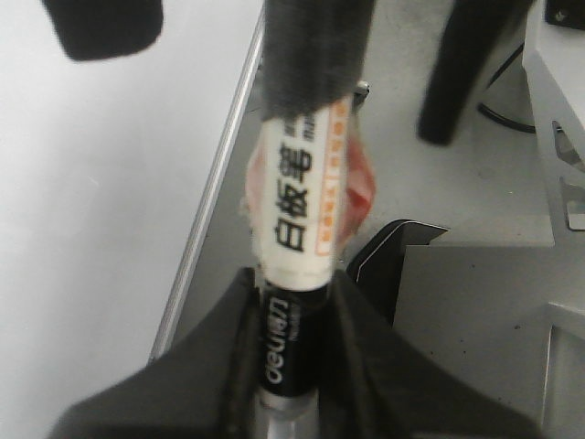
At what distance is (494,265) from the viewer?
60.9cm

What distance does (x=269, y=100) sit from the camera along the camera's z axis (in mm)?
81

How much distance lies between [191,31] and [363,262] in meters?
0.740

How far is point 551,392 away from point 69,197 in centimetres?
48.8

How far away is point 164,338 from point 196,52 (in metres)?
0.241

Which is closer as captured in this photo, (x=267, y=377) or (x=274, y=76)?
(x=274, y=76)

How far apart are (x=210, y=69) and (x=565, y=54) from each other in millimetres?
283

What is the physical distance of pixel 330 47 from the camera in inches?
2.85

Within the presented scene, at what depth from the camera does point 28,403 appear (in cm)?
29.2

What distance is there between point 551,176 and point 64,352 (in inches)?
17.83

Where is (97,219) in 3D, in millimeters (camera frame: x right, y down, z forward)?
(-139, 14, 320)

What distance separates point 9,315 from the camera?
278 millimetres

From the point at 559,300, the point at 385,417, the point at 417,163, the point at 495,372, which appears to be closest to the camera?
the point at 385,417

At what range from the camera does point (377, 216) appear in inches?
45.82

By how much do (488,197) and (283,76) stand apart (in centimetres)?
122.3

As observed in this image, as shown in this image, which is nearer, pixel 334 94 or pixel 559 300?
pixel 334 94

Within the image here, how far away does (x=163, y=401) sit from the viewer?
60 mm

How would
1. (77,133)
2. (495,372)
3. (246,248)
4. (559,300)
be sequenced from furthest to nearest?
(246,248), (495,372), (559,300), (77,133)

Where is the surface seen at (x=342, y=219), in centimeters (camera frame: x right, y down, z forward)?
(1.1, 0.4, 9.6)

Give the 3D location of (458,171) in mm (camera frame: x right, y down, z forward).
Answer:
(443, -74, 1207)

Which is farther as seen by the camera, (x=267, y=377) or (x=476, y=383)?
(x=476, y=383)

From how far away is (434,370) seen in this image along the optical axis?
0.235 feet

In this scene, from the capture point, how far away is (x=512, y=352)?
20.83 inches
